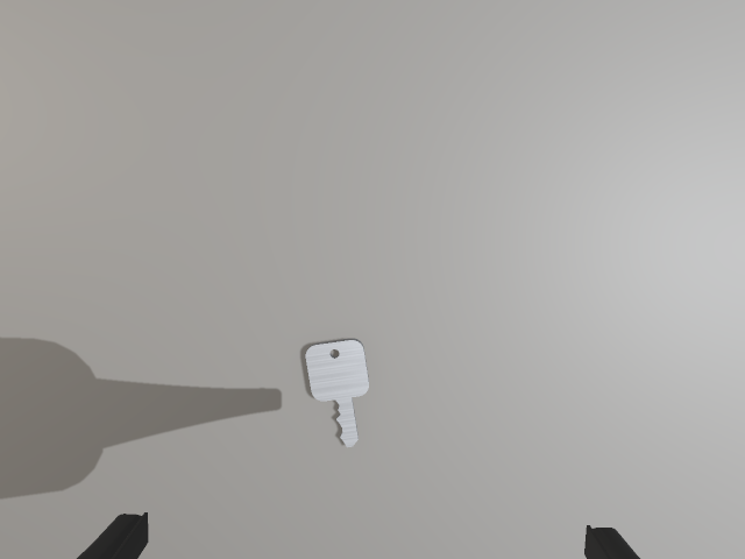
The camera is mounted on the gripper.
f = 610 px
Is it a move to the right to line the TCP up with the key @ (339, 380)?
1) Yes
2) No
2
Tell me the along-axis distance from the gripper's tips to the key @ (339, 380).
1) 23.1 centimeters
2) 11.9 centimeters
2
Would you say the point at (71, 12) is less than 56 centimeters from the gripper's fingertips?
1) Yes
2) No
1
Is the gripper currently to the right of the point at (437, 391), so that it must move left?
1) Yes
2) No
2
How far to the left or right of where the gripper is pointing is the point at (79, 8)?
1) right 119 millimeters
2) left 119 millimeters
2
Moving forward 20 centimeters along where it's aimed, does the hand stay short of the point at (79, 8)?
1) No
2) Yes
1
